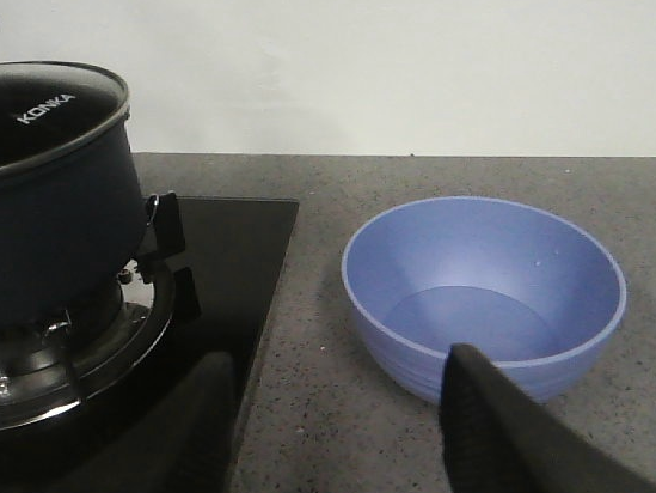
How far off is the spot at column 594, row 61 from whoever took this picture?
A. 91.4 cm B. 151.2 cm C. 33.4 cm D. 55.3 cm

D.

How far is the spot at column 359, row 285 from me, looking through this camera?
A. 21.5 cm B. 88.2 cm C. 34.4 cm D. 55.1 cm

C.

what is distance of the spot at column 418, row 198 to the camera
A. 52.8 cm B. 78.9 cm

A.

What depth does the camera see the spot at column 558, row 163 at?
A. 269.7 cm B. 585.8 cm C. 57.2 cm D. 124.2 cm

C.

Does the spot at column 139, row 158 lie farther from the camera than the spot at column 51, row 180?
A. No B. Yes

B.

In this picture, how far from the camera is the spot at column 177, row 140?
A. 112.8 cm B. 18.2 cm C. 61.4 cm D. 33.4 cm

C.

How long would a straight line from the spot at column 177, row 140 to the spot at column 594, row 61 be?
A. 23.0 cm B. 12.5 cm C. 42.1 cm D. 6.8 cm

C.

